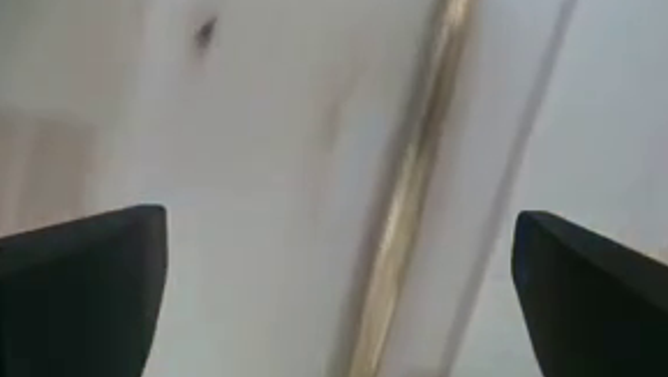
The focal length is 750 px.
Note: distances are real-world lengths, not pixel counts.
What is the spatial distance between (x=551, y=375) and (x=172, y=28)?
0.325 feet

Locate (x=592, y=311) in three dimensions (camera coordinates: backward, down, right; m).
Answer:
(-0.089, 0.014, 0.029)

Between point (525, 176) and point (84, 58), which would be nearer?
point (84, 58)

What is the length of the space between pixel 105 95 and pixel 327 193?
54 millimetres

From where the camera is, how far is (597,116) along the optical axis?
0.176 m

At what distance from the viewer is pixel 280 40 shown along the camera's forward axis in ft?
0.519

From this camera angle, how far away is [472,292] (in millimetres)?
188

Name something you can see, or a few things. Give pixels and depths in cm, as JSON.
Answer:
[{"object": "thin golden stick", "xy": [421, 132], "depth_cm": 17.1}]

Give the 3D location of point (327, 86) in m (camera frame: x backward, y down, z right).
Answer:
(-0.163, -0.022, -0.002)

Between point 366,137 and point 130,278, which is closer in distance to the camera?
point 130,278

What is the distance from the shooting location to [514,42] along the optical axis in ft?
0.546

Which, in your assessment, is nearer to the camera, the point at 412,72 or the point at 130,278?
the point at 130,278

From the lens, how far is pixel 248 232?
173 mm

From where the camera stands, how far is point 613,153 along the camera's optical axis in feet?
0.590

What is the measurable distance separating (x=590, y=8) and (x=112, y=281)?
0.126 metres

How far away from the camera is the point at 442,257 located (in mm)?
183

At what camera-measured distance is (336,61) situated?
0.530ft

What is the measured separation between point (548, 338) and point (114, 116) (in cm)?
10.1
